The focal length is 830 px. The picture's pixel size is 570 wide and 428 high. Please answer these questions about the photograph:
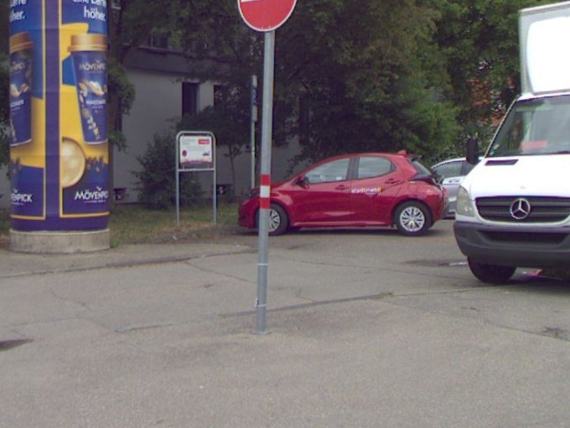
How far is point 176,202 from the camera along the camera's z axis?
2007 cm

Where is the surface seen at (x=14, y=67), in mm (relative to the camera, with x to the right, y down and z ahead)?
(-3744, -1947, 11068)

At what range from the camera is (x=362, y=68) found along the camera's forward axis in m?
19.5

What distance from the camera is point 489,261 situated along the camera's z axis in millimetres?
10276

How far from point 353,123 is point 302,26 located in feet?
14.7

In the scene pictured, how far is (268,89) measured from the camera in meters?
19.8

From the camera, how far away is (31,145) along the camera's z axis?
10990mm

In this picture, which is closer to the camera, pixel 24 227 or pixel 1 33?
pixel 24 227

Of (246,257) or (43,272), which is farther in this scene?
(246,257)

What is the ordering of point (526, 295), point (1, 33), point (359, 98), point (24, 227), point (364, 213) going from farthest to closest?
point (359, 98), point (364, 213), point (1, 33), point (24, 227), point (526, 295)

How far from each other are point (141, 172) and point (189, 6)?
6145 millimetres

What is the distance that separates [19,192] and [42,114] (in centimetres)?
111

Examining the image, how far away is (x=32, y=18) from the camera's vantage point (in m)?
10.8

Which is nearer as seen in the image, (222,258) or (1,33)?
(222,258)

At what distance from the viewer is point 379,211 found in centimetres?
1541

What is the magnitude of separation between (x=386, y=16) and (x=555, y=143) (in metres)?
12.2

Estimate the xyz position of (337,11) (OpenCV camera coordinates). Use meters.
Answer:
(1.19, -4.60, 19.81)

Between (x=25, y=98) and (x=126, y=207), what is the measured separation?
8.85 meters

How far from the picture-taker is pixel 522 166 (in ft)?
31.3

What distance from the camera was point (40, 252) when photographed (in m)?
11.0

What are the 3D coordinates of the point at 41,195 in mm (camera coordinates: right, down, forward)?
(-3316, -229, 11013)

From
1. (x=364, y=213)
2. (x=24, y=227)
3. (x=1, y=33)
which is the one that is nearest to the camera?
(x=24, y=227)

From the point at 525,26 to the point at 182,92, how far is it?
63.0 ft
